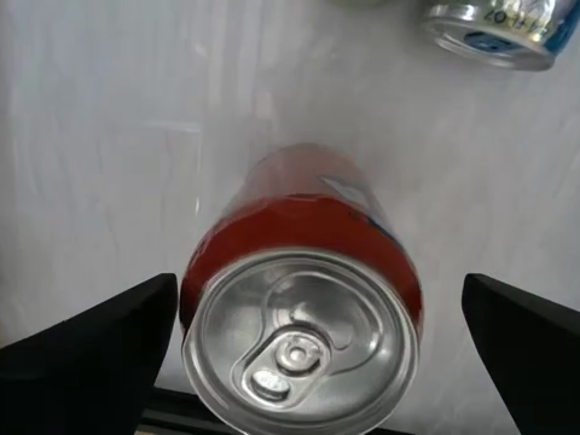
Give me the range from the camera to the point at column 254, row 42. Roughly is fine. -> approximately 19cm
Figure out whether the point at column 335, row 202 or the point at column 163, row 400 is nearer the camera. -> the point at column 335, row 202
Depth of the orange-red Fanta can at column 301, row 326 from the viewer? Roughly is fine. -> approximately 9cm
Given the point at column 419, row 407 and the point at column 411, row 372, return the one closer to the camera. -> the point at column 411, row 372
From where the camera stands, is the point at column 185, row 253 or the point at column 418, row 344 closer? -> the point at column 418, row 344
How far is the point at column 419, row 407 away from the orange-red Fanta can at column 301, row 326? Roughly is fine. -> approximately 19cm
